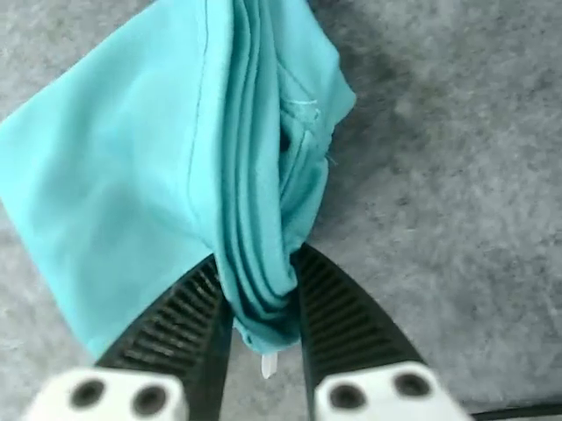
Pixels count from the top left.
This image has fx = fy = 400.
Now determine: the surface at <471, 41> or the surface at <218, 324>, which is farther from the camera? The surface at <471, 41>
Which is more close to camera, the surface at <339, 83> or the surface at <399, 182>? The surface at <339, 83>
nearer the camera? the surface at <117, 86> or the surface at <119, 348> The surface at <119, 348>
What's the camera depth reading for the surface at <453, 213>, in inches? 6.1 inches
